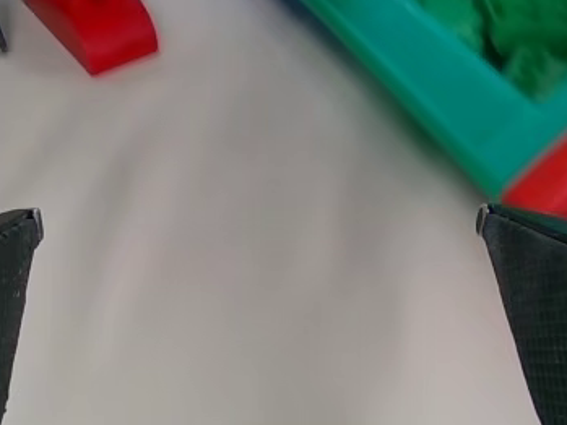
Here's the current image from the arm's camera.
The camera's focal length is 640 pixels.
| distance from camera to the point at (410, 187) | 237 mm |
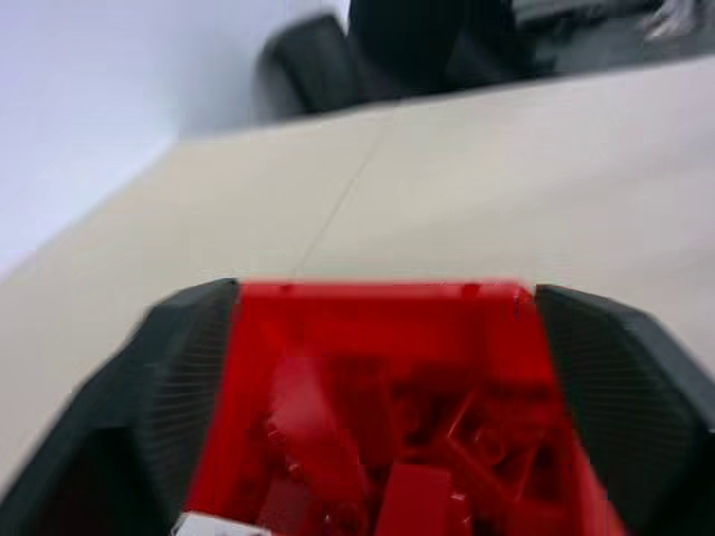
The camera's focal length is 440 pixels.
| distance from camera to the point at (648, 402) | 66 mm |
